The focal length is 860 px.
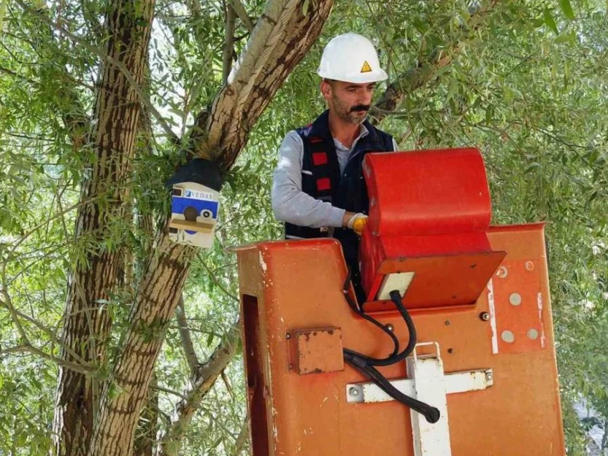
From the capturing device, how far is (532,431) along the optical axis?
256 centimetres

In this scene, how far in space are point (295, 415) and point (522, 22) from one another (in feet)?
7.12

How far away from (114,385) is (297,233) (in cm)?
179

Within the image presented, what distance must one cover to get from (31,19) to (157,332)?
69.7 inches

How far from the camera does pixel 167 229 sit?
400 cm

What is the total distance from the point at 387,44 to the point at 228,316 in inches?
141

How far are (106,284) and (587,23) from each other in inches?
150

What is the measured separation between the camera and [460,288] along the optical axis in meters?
2.44

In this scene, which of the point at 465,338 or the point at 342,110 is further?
the point at 342,110

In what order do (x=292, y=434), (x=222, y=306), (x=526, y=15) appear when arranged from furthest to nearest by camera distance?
(x=222, y=306) → (x=526, y=15) → (x=292, y=434)

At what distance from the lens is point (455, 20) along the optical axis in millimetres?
3481

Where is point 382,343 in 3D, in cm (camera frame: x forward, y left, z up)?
(246, -22, -33)

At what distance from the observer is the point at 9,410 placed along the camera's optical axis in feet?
13.9

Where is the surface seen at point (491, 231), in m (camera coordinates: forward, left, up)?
(2.57, -0.56, -0.01)

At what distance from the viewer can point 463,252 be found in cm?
230

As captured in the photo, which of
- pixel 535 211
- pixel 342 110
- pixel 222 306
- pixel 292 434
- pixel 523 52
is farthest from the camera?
pixel 222 306

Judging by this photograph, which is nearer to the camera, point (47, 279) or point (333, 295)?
point (333, 295)

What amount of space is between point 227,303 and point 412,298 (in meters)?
4.63

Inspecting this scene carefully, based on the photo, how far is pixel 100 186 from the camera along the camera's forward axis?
4.51 metres

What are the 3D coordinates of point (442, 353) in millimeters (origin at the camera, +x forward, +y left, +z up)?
(2491, -399, -361)

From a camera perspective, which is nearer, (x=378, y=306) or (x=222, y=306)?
(x=378, y=306)

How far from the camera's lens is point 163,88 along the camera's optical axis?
548cm

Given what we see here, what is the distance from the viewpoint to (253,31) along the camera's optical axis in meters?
3.26
